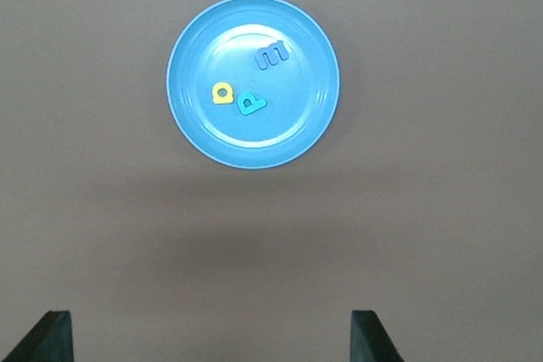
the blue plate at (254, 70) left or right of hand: right
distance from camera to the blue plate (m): 0.555
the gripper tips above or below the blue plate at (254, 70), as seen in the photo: below
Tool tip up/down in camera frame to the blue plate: up
